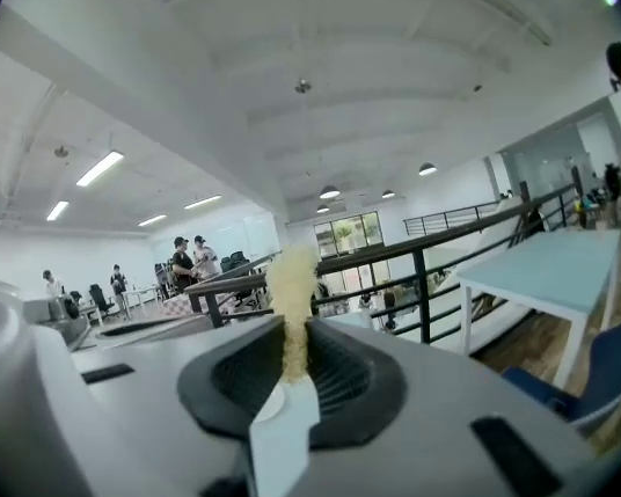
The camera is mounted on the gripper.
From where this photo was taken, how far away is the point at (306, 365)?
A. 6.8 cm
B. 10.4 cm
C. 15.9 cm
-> B. 10.4 cm
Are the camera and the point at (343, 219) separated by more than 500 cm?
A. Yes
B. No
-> A. Yes
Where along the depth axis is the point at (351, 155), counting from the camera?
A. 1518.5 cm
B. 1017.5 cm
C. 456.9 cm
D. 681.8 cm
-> C. 456.9 cm
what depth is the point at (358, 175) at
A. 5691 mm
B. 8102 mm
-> A. 5691 mm
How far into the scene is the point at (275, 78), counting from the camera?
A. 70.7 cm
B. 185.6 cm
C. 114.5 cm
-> B. 185.6 cm
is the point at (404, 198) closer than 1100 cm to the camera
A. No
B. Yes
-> B. Yes
